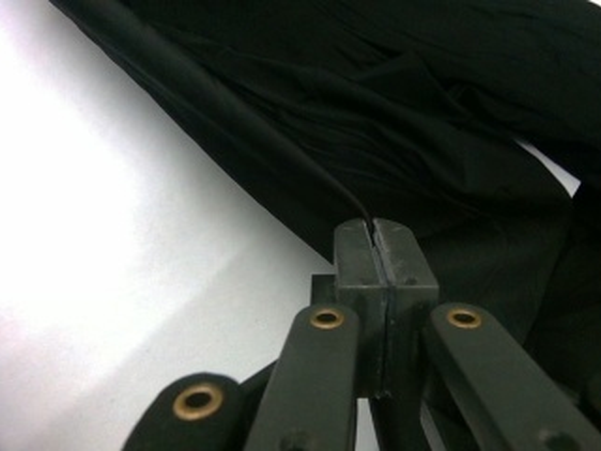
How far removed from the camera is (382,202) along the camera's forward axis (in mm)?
205

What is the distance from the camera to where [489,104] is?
0.234 m

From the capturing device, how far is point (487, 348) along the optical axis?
0.062m

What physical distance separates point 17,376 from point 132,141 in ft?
0.371

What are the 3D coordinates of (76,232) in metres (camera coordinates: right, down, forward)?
(-0.096, 0.003, 0.184)

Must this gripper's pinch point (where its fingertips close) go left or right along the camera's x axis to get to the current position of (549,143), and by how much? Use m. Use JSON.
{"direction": "right", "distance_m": 0.131}

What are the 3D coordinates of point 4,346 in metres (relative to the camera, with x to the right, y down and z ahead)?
(-0.108, 0.045, 0.159)

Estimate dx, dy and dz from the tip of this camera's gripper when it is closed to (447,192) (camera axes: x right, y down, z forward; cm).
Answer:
(5.7, -2.5, 9.4)

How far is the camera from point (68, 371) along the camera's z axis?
15.5cm

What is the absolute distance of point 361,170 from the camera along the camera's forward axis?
0.212 metres

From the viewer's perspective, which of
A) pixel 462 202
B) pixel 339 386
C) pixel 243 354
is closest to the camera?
pixel 339 386

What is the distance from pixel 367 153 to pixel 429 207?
43 mm

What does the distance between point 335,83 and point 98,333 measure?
0.161 meters

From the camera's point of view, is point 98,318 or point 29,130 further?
point 29,130

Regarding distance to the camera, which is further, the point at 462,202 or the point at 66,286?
the point at 462,202

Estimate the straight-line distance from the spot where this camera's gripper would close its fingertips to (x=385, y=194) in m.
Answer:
0.101

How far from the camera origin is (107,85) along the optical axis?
0.230 m

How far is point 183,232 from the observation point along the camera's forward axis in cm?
18.7

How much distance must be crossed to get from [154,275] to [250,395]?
127mm

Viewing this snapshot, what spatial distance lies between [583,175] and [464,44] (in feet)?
0.362

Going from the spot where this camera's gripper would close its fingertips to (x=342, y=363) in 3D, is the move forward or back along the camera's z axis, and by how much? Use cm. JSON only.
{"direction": "back", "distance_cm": 5.1}

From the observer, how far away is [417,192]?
207mm

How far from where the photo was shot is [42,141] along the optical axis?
20.7cm

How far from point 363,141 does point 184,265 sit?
110 millimetres

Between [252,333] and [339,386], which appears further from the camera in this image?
[252,333]

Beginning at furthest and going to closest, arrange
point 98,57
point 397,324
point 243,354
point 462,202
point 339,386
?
1. point 98,57
2. point 462,202
3. point 243,354
4. point 397,324
5. point 339,386

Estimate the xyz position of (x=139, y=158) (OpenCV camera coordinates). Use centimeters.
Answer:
(-7.8, -3.3, 20.6)
